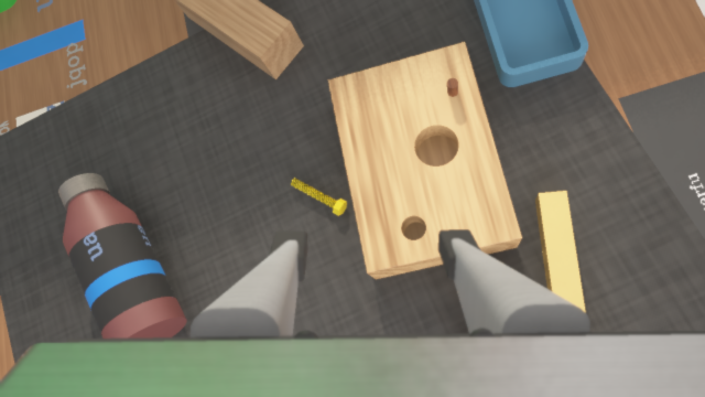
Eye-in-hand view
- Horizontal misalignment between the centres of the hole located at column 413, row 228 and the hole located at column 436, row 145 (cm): 5
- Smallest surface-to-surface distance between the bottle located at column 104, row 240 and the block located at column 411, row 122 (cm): 12
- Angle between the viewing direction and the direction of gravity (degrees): 19
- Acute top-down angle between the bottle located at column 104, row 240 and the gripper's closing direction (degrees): 59
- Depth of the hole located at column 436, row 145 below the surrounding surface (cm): 2
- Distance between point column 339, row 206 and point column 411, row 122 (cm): 7
